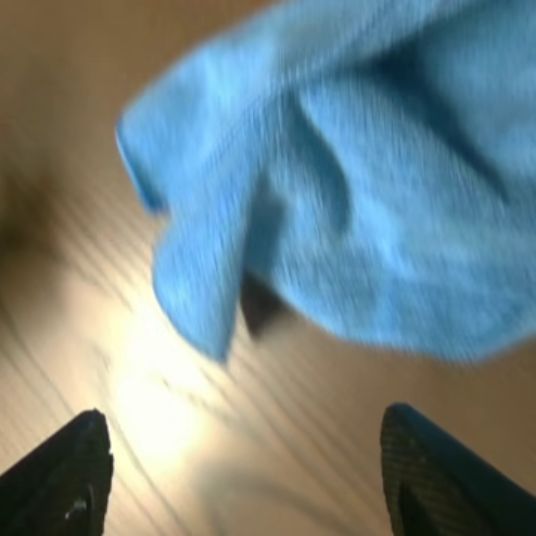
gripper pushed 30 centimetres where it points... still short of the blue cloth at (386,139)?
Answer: no
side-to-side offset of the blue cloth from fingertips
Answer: 6.0 centimetres to the right
